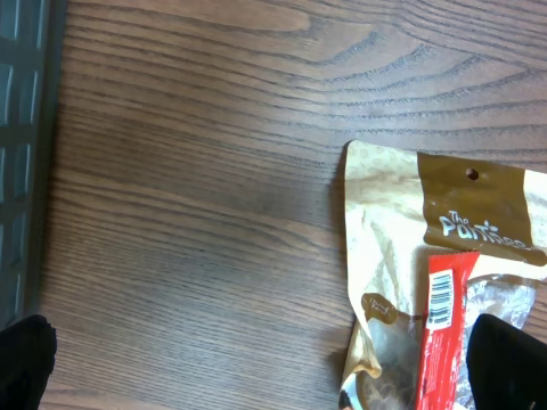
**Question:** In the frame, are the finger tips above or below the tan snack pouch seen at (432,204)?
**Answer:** Below.

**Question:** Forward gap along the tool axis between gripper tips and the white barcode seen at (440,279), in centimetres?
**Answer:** 9.6 centimetres.

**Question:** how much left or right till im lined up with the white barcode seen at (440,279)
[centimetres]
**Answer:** Right: 10.5 centimetres.

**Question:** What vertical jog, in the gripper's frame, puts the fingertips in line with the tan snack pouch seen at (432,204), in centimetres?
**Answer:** Down: 2.1 centimetres.

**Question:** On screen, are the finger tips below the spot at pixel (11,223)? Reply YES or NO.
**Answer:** YES.

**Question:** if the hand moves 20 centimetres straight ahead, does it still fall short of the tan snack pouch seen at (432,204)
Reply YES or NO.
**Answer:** NO.

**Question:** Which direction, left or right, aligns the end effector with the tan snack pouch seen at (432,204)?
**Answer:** Right.

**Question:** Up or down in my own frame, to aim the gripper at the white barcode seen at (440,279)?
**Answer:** Down.

